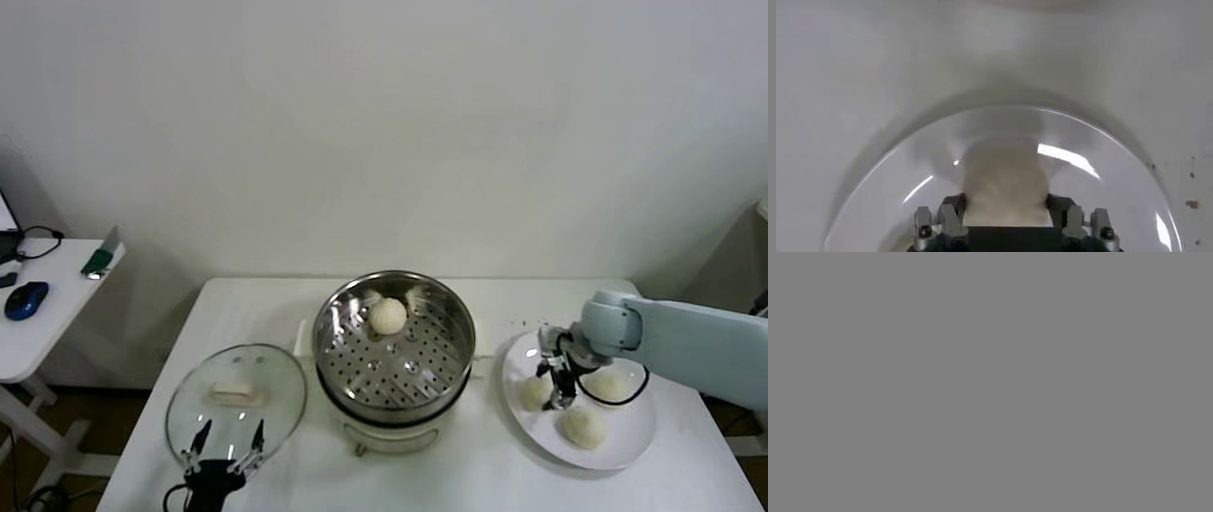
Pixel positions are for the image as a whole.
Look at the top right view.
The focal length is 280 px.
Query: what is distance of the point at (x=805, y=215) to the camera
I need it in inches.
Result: 9.1 inches
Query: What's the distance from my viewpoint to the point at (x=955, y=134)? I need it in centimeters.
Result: 22.6 centimeters
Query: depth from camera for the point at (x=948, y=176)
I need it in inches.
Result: 9.2 inches
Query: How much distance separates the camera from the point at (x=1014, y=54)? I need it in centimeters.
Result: 26.1 centimeters
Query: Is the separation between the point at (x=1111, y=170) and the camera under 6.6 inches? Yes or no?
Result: no
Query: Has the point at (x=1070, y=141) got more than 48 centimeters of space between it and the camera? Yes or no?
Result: no
